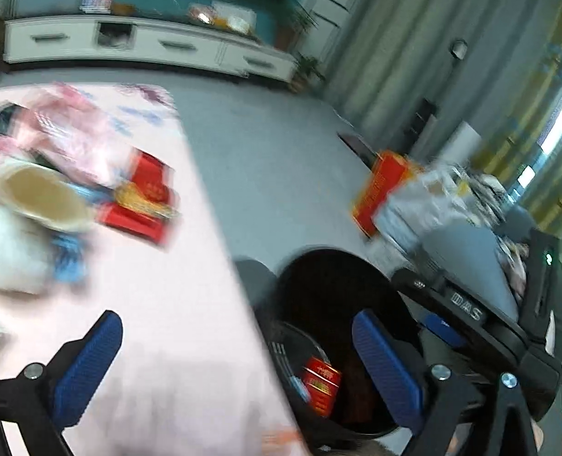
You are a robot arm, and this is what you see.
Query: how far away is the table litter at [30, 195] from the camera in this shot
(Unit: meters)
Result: 0.133
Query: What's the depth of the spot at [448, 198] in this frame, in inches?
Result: 31.8
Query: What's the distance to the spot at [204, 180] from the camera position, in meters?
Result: 0.983
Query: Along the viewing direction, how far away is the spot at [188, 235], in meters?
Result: 0.263
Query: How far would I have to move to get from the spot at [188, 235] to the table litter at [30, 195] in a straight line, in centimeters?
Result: 15.4
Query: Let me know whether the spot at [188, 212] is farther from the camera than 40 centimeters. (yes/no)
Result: No
